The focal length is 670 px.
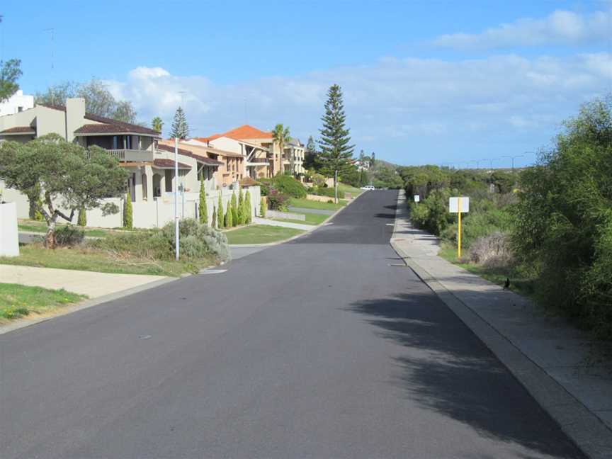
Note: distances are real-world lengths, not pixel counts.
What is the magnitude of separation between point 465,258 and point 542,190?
60.4 ft

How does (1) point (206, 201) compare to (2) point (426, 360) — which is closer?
(2) point (426, 360)

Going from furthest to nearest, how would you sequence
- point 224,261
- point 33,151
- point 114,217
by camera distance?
point 114,217 > point 224,261 > point 33,151

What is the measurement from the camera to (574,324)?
39.2 ft

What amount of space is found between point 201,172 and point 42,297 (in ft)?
175

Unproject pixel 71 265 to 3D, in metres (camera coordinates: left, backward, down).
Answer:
(8.15, -23.45, 1.25)

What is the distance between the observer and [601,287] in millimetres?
8906

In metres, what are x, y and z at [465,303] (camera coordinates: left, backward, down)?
(-3.82, -16.19, 1.78)

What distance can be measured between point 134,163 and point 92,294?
36.2m

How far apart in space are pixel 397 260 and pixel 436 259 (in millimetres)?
2111

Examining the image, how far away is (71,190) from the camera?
26531 millimetres

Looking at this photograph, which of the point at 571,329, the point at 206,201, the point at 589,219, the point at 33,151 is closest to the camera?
the point at 589,219

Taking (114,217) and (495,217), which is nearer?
(495,217)

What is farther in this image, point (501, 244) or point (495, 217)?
point (495, 217)

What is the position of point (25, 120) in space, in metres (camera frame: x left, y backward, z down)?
(23.58, -56.69, -9.21)

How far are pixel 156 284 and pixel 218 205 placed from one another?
126ft

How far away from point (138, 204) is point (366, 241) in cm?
1744

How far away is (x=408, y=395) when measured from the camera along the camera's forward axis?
764cm

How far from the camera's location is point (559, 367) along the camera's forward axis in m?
9.09

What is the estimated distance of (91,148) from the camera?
92.8 ft

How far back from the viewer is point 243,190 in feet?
226

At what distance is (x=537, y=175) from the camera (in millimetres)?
12438

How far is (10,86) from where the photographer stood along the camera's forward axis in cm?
5153
